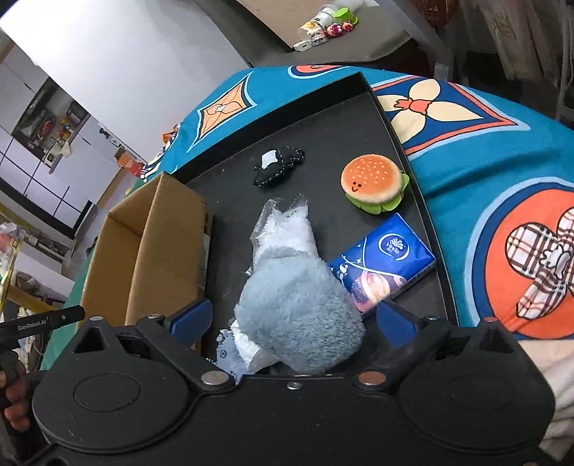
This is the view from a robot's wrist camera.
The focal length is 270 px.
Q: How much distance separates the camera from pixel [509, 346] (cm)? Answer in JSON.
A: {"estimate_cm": 6.1}
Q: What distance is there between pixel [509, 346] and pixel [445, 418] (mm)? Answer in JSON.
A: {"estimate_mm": 47}
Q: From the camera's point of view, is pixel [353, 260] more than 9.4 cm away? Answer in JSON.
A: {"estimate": true}
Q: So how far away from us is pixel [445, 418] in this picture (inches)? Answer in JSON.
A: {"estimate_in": 1.5}
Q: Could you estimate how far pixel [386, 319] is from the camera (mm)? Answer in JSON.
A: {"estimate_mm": 109}
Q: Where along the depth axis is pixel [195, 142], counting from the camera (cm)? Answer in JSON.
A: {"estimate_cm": 53.5}
